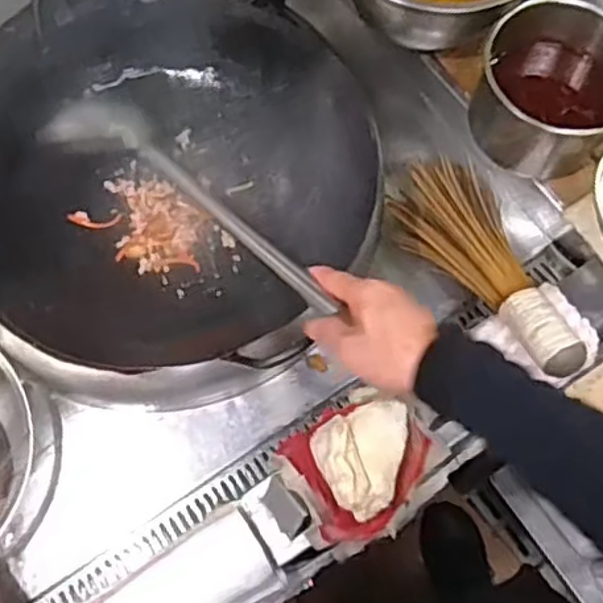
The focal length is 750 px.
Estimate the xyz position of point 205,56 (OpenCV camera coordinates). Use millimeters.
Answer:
(-114, -290, 870)

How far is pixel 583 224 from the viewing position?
2.847 feet

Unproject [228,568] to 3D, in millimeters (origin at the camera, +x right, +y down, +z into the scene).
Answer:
(-70, 256, 728)

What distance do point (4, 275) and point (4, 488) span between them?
0.241 meters

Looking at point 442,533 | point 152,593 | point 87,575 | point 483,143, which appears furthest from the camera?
point 442,533

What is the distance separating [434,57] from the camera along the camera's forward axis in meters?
0.950

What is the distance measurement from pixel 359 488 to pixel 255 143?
1.351 ft

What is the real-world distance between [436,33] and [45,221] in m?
0.515

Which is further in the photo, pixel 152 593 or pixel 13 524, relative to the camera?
pixel 13 524

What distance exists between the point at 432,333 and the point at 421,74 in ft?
1.757

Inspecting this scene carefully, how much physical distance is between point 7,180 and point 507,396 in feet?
1.880

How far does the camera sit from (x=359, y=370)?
56.8cm

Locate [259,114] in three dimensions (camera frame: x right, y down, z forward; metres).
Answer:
(-0.050, -0.221, 0.874)

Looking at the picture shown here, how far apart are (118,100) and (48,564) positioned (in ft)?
1.686

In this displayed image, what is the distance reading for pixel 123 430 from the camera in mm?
873

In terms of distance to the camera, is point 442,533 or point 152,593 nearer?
point 152,593

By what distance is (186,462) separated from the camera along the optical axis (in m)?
0.857

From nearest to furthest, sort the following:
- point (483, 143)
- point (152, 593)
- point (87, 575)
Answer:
point (152, 593), point (87, 575), point (483, 143)

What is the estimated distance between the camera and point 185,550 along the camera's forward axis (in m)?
0.738

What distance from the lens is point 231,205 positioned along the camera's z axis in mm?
860

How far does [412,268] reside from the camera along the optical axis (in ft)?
3.016

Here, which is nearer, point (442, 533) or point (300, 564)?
point (300, 564)

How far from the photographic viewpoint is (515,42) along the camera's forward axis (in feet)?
2.719
